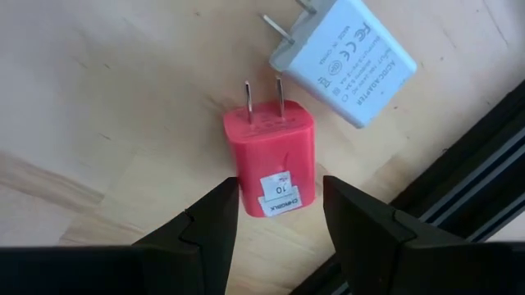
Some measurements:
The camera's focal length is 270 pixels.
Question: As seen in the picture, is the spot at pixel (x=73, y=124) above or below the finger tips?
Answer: Above

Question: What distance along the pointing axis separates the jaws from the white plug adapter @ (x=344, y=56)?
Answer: Approximately 10 millimetres

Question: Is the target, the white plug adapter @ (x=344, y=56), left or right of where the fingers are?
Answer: Right

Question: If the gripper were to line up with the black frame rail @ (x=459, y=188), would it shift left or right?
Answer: Right

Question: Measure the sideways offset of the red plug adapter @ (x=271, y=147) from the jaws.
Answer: Left: 7 millimetres

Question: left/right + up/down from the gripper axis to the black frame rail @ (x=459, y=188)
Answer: Right: 107 millimetres; down: 23 millimetres

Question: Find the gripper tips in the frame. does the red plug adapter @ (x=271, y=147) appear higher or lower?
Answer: Higher

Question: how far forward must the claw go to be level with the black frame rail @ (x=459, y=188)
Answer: Approximately 42 millimetres

